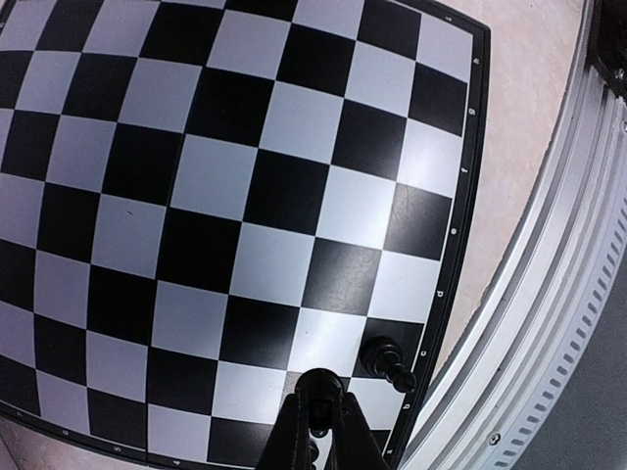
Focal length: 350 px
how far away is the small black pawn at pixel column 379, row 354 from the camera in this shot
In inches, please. 5.8 in
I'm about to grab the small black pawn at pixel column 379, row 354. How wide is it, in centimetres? 1.6 cm
